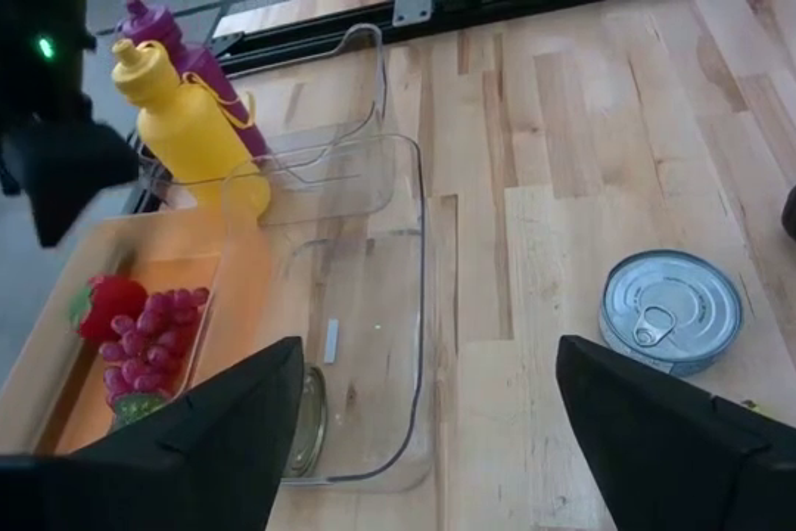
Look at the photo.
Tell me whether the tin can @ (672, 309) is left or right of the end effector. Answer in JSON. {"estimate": "right"}
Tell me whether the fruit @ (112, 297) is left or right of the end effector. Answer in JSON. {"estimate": "left"}
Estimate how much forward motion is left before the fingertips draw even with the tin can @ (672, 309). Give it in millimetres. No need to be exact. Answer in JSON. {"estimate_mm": 197}
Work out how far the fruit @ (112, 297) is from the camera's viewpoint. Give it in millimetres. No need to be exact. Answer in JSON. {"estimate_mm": 430}
